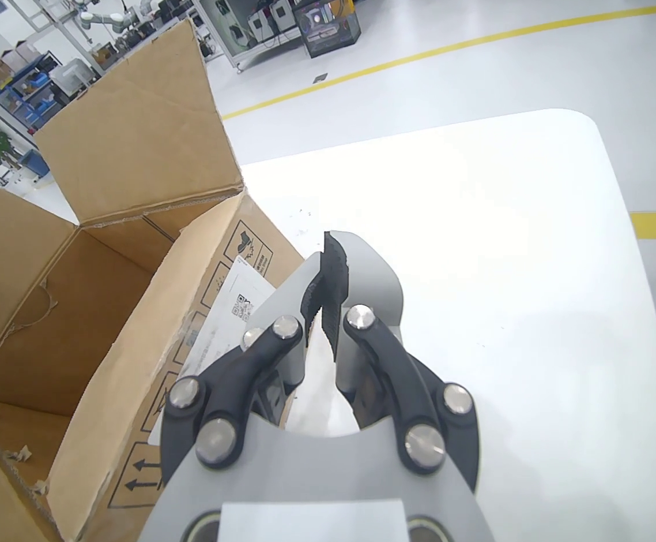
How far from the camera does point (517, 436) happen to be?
7.96 inches

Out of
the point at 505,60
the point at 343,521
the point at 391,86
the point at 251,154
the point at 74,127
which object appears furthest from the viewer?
the point at 251,154

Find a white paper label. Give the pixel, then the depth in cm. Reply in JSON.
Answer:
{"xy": [240, 305], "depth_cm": 21.0}

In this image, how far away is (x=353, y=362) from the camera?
88mm

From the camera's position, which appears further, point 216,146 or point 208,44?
point 208,44

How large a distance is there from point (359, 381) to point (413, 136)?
1.375ft

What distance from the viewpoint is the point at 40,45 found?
3.95m

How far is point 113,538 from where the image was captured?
0.431 feet

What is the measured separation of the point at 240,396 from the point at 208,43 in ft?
20.04

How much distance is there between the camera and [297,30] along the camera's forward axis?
256.9 cm

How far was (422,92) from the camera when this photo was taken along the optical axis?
1492 millimetres

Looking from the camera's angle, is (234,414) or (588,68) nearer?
(234,414)

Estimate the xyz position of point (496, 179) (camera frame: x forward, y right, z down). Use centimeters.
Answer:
(31.5, 19.8, -10.8)

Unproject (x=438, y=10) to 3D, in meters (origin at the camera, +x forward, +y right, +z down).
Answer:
(1.967, 0.882, -2.078)

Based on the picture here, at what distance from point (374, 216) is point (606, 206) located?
24.2 centimetres

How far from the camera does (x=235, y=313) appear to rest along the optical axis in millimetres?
206

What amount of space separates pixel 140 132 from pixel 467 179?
352 mm

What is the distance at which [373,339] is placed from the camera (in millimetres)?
80
